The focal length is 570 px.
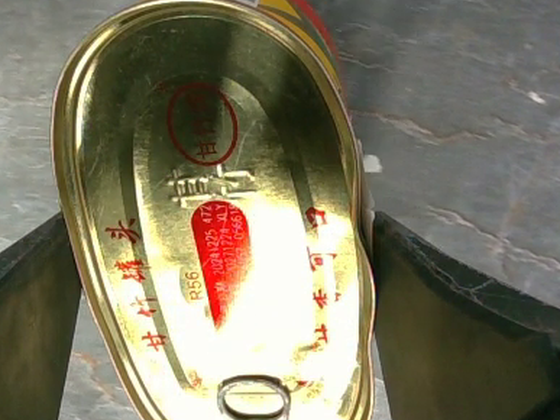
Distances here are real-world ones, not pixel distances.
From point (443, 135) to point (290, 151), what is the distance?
8.2 centimetres

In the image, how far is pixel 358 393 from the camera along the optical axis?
0.143 metres

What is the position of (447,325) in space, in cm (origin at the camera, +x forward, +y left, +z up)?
(9.7, -2.7, -1.9)

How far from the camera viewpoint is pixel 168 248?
0.423ft

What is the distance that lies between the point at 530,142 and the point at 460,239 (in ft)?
0.130

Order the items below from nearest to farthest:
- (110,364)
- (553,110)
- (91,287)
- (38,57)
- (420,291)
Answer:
(420,291) < (91,287) < (38,57) < (553,110) < (110,364)

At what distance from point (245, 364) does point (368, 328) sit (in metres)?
0.031

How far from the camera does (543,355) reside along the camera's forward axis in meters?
0.069

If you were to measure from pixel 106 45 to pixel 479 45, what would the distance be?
0.115 metres

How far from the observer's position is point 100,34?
110mm

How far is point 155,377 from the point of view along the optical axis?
0.140 m

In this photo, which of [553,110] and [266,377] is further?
[553,110]

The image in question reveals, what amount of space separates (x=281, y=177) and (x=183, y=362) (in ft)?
0.172

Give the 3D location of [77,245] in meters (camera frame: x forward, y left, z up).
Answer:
(0.127, 0.047, -0.008)

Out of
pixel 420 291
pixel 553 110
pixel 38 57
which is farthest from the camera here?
pixel 553 110

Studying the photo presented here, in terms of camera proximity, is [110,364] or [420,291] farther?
[110,364]

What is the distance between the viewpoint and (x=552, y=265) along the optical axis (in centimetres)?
21.0

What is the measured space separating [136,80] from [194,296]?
0.051 metres

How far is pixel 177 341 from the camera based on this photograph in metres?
0.136

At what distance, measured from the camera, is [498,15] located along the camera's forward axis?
16.9 centimetres

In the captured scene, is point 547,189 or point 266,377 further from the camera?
point 547,189

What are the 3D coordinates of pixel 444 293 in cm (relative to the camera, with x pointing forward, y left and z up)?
(9.8, -2.7, -1.4)

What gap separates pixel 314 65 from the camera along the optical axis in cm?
11.3
